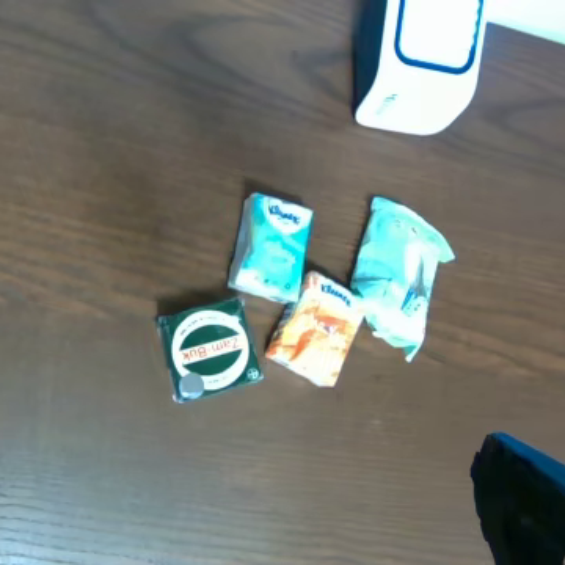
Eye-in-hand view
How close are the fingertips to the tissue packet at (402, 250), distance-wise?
~34.1 cm
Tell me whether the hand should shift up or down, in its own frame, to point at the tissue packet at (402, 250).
down
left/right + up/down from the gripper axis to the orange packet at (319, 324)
right 7.0 cm, down 12.0 cm
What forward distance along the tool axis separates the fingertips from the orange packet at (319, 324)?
~25.4 cm
